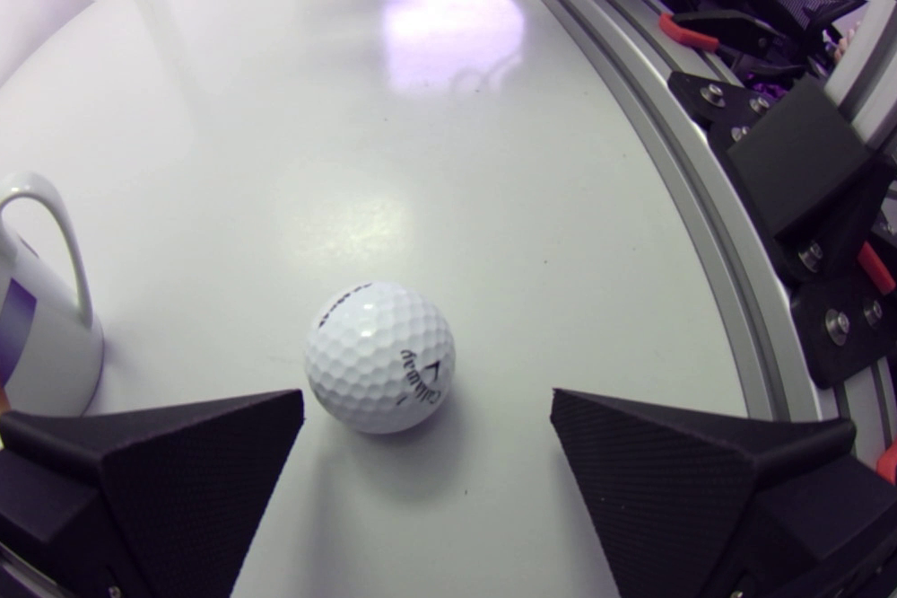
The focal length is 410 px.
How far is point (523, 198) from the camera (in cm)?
16.8
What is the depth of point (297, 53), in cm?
22.9
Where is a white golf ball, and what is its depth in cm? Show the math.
Pixel: (380, 339)
Opposite edges: (356, 287), (404, 428)
Size in pixels = sqrt((404 - 356)^2 + (428 - 287)^2) = 149 px
Actual size ≈ 3.8 cm
Depth = focal length * actual size / size in pixels = 410 * 3.8 / 149 = 10.5 cm
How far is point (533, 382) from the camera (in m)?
0.13
